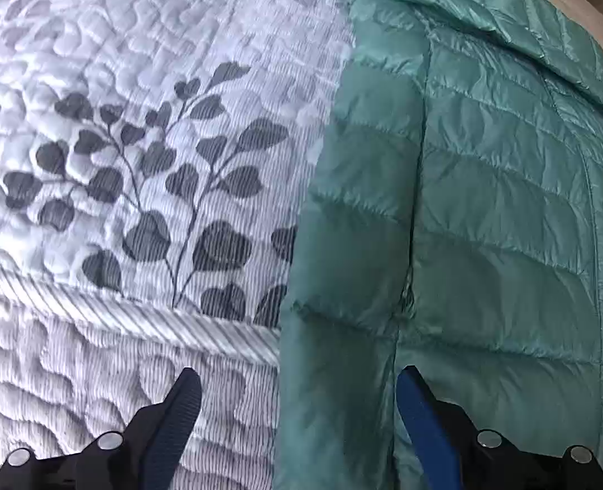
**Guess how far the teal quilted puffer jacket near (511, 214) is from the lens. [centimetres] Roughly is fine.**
16 cm

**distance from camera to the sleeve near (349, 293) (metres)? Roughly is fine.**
0.13 m

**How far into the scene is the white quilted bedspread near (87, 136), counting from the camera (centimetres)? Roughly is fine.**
15 cm

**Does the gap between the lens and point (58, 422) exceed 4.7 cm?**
yes

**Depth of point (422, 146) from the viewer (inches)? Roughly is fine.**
6 in

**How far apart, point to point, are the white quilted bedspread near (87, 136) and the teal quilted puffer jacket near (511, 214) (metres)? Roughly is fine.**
0.23 m

